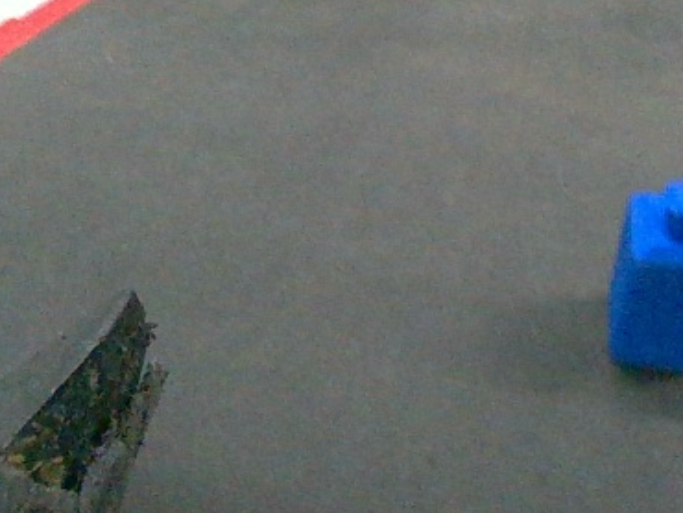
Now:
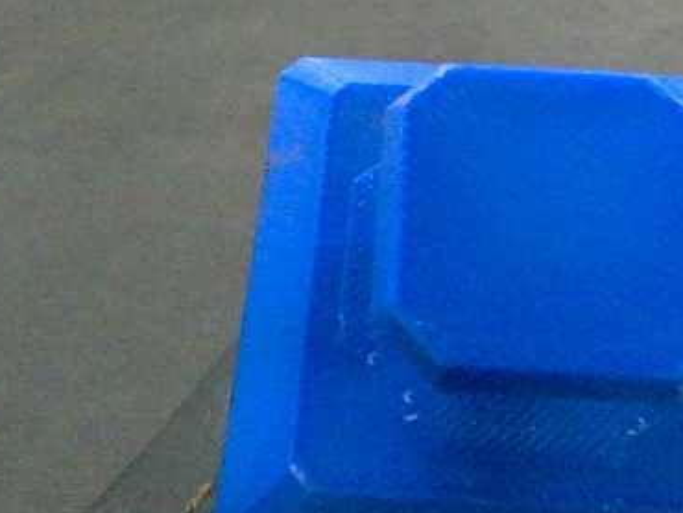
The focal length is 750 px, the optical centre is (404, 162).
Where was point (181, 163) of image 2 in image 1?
[414, 68]
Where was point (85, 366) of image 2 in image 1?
[347, 216]
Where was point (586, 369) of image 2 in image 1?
out of view
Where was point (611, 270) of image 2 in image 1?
out of view
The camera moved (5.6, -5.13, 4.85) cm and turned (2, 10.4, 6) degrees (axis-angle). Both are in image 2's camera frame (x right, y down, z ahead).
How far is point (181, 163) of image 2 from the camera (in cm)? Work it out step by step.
Match in image 1: (414, 68)
Lens distortion: small
Without the rotation = (414, 68) rotated by (-2, -10.4, -6) degrees = (268, 100)
Shift in x = 268 - 181 = 87 px
Pixels from centre = 268 - 404 = -136 px
Depth = (focal length * move right - pixels from centre * move ahead) / shift = (750 * 5.6 - (-136) * 4.85) / 87 = (4200 - (-659.6)) / 87 = 4859.6 / 87 = 55.9 cm
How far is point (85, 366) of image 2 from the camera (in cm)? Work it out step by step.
Match in image 1: (347, 216)
Lens distortion: small
Without the rotation = (347, 216) rotated by (-2, -10.4, -6) degrees = (214, 258)
Shift in x = 214 - 85 = 129 px
Pixels from centre = 214 - 404 = -190 px
Depth = (focal length * move right - pixels from centre * move ahead) / shift = (750 * 5.6 - (-190) * 4.85) / 129 = (4200 - (-921.5)) / 129 = 5121.5 / 129 = 39.7 cm
